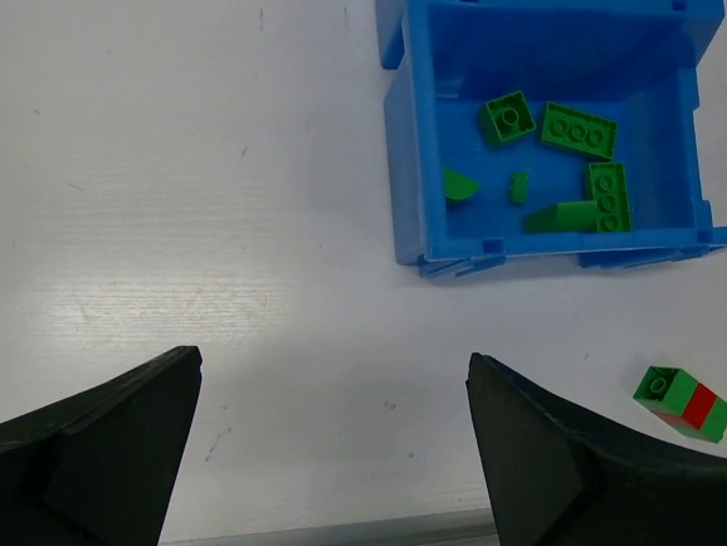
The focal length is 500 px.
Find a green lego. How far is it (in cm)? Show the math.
Pixel: (575, 131)
Edge pixels: (543, 121), (615, 141)
Apparent size = sqrt((615 - 543)**2 + (141 - 121)**2) = 75 px
Real size ~ 6.2 cm
Distance from the camera = focal length * real size / apparent size = 500 * 6.2 / 75 = 41.3 cm
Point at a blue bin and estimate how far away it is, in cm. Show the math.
Pixel: (620, 62)
Edge pixels: (388, 139), (693, 124)
Apparent size = sqrt((693 - 388)**2 + (139 - 124)**2) = 305 px
Real size ~ 22.4 cm
Distance from the camera = focal length * real size / apparent size = 500 * 22.4 / 305 = 36.7 cm
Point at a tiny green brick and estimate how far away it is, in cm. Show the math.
Pixel: (520, 181)
Edge pixels: (516, 204), (520, 172)
Apparent size = sqrt((520 - 516)**2 + (204 - 172)**2) = 32 px
Real size ~ 2.5 cm
Distance from the camera = focal length * real size / apparent size = 500 * 2.5 / 32 = 39.1 cm
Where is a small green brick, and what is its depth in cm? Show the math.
Pixel: (665, 390)
Edge pixels: (655, 411), (676, 368)
Apparent size = sqrt((676 - 655)**2 + (411 - 368)**2) = 48 px
Real size ~ 3.7 cm
Distance from the camera = focal length * real size / apparent size = 500 * 3.7 / 48 = 38.5 cm
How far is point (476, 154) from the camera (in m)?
0.38
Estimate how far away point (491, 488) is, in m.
0.12
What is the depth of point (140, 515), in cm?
11.0
